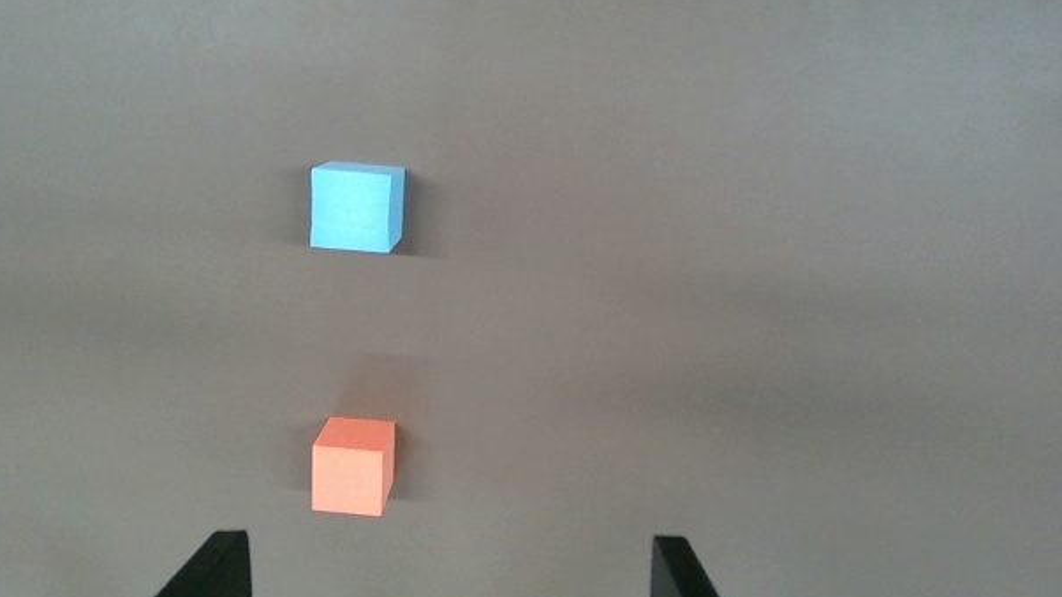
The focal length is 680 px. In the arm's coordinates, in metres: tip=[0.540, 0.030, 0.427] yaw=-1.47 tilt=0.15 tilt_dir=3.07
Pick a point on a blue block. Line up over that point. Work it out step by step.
Blue block: at (354, 198)
Spot straight below the gripper: (497, 241)
Offset right in the picture ≈ -0.105 m
Offset up in the picture ≈ 0.046 m
Picture right, in the arm's axes = (cos(yaw), sin(yaw)) = (cos(-1.47), sin(-1.47)) = (0.101, -0.995)
Picture up, in the arm's axes = (-sin(yaw), cos(yaw)) = (0.995, 0.101)
Move = offset right × picture right + offset up × picture up = -0.105 × (0.101, -0.995) + 0.046 × (0.995, 0.101) = (0.035, 0.109) m
Goal = tip + move = (0.540, 0.030) + (0.035, 0.109) = (0.575, 0.139) m
Length of the move = √(0.035² + 0.109²) = 0.114 m
Lined up before the move (within 0.02 m)? 0.114 ≥ 0.02, so no
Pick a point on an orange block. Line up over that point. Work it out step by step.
Orange block: at (351, 453)
Spot straight below the gripper: (497, 241)
Offset right in the picture ≈ -0.125 m
Offset up in the picture ≈ -0.168 m
Picture right, in the arm's axes = (cos(yaw), sin(yaw)) = (cos(-1.47), sin(-1.47)) = (0.101, -0.995)
Picture up, in the arm's axes = (-sin(yaw), cos(yaw)) = (0.995, 0.101)
Move = offset right × picture right + offset up × picture up = -0.125 × (0.101, -0.995) + (-0.168) × (0.995, 0.101) = (-0.180, 0.107) m
Goal = tip + move = (0.540, 0.030) + (-0.180, 0.107) = (0.360, 0.137) m
Length of the move = √((-0.180)² + 0.107²) = 0.209 m
Lined up before the move (within 0.02 m)? 0.209 ≥ 0.02, so no
